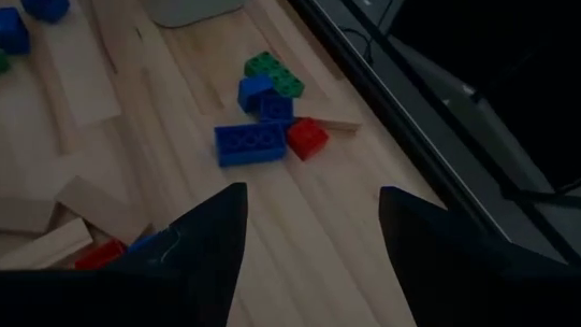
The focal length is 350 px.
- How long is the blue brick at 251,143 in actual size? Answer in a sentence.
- The longest visible dimension of the blue brick at 251,143 is 6.6 centimetres.
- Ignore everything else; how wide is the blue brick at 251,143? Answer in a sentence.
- The breadth of the blue brick at 251,143 is about 3.6 centimetres.
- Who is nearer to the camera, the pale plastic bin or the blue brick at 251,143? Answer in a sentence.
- In the depth comparison of the pale plastic bin and the blue brick at 251,143, the closer one is the blue brick.
